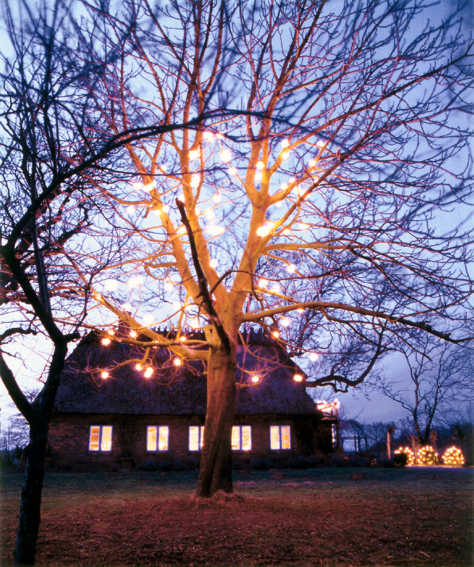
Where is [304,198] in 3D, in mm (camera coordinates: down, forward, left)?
(-1426, 7348, -1125)

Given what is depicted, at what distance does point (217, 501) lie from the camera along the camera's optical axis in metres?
7.10

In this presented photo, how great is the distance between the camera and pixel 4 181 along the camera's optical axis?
5.29 m

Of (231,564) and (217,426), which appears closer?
(231,564)

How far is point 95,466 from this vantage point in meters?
19.4

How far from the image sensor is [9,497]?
9703 mm

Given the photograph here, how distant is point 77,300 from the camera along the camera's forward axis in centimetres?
788

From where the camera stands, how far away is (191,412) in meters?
20.4

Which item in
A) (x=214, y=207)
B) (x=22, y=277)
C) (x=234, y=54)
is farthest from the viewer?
(x=214, y=207)

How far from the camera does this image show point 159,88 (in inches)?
299

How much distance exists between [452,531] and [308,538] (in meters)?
1.88

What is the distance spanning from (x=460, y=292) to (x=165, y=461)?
16395 millimetres

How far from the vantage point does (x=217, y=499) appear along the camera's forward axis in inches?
282

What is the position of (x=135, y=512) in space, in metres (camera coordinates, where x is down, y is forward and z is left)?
(3.47, 6.67, 1.54)

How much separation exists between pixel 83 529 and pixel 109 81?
17.5 feet

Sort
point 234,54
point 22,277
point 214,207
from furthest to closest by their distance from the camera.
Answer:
point 214,207 → point 234,54 → point 22,277

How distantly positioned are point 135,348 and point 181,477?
6.21m

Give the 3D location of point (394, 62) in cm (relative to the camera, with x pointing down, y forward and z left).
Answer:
(-330, 655, -235)

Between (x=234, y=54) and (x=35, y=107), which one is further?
(x=234, y=54)

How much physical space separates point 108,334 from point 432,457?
81.2 feet

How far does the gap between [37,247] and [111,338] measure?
10.5 feet

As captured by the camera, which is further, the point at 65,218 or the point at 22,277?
the point at 65,218

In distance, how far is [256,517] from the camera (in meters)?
6.10
